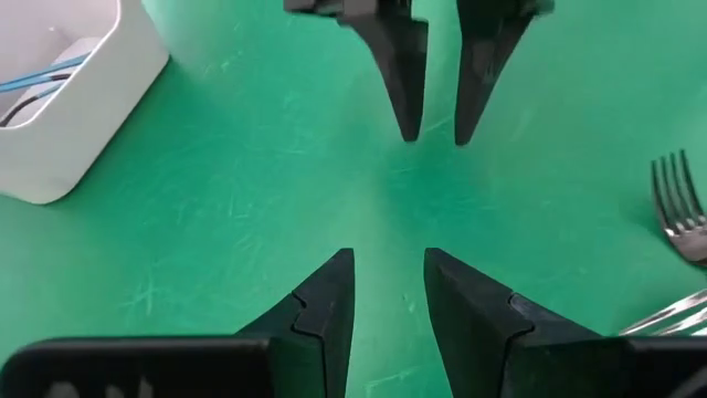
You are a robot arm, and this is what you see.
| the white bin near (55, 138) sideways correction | left 23 centimetres |
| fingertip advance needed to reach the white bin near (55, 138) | 15 centimetres |
